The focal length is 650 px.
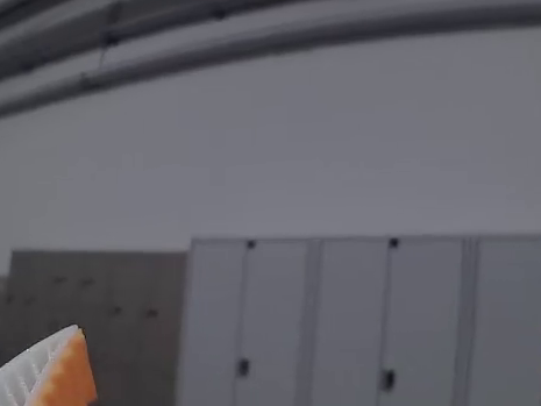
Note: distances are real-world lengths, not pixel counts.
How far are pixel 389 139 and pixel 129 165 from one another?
2505mm

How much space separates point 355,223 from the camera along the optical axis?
4.512 m

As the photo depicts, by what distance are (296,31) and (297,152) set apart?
106.6 cm

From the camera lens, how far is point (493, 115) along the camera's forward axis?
4.227m

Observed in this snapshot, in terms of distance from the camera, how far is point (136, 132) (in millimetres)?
5916

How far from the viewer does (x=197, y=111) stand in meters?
5.605

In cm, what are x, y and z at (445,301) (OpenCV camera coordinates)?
(99.4, 56.1, 354.8)

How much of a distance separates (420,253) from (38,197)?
4.363m

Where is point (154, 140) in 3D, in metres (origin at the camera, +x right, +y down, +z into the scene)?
(-1.068, -0.581, 5.769)

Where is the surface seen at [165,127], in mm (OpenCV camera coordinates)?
(-955, -692, 5735)

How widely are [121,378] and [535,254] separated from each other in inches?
122.29

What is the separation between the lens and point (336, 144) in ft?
15.695

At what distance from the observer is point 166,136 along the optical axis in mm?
5695

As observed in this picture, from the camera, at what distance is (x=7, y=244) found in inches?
257.54

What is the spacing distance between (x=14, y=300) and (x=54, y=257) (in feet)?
2.257

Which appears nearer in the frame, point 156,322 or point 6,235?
point 156,322

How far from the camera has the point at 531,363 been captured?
3.210 meters

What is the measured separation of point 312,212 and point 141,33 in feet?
9.683

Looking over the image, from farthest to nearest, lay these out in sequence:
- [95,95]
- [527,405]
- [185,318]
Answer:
[95,95] > [185,318] > [527,405]

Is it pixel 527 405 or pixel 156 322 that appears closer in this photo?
pixel 527 405

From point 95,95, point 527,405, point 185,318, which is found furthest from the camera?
point 95,95

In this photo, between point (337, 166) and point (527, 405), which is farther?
point (337, 166)

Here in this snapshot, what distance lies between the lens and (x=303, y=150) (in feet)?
16.125
